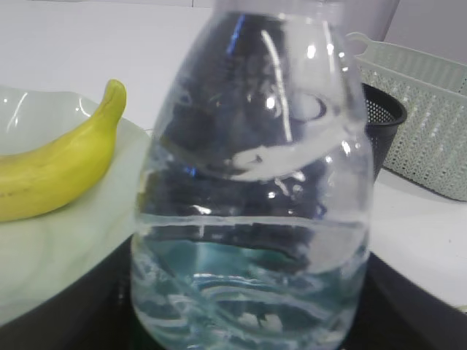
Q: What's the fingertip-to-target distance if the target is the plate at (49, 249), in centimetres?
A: around 13.7 cm
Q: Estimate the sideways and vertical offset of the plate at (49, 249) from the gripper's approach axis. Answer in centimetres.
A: left by 10.7 cm, then down by 4.6 cm
